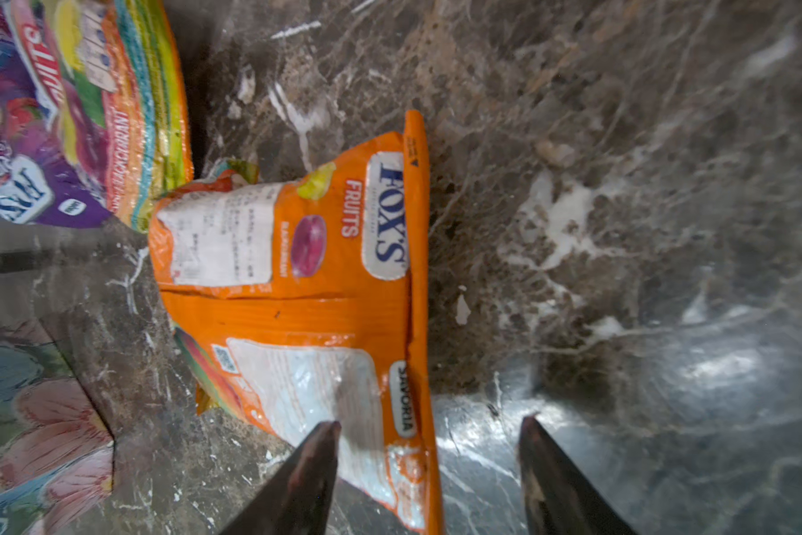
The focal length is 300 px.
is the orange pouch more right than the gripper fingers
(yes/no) No.
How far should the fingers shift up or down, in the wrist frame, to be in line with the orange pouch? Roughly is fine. 5 cm up.
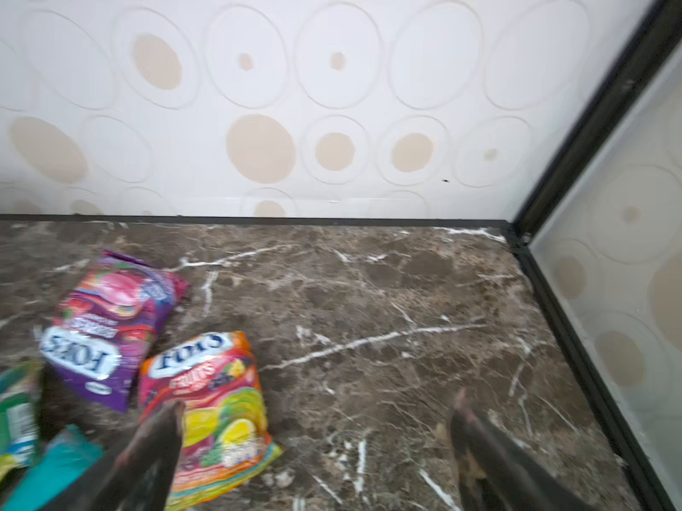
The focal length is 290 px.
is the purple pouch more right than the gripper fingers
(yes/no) No.
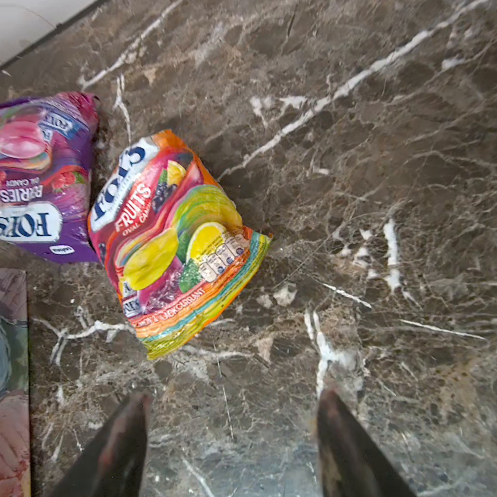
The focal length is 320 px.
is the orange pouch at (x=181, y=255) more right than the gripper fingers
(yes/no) No.
